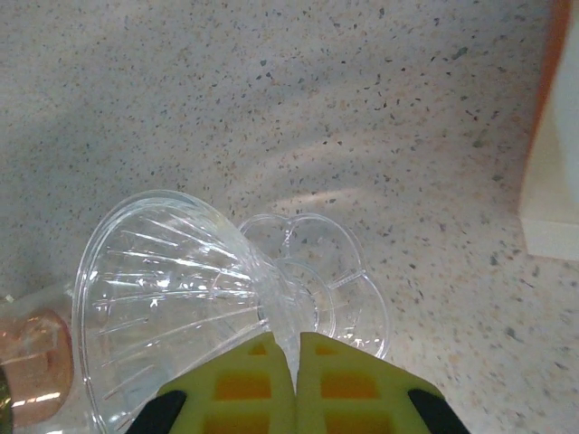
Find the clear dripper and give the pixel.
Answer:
[182,289]

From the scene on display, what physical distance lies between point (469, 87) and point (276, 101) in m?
0.103

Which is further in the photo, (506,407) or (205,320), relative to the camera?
(205,320)

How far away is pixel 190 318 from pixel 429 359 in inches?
4.92

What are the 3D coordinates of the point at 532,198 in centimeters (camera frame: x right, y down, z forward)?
(9.1, -0.8, 13.3)

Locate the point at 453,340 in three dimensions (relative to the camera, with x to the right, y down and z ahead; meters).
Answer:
(0.075, 0.055, 0.162)

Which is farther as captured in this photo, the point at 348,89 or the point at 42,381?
the point at 42,381

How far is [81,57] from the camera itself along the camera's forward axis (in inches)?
11.67

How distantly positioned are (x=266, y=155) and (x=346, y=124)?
51mm

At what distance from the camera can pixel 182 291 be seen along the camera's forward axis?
0.633ft

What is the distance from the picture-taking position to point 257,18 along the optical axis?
21.7 centimetres

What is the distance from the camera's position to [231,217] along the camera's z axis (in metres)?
0.220

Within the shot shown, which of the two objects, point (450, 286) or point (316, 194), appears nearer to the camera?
point (450, 286)

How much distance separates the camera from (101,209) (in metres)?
0.278

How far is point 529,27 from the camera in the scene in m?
0.152

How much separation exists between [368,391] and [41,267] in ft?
1.118

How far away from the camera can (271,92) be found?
0.211 metres

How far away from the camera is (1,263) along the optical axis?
0.343 m
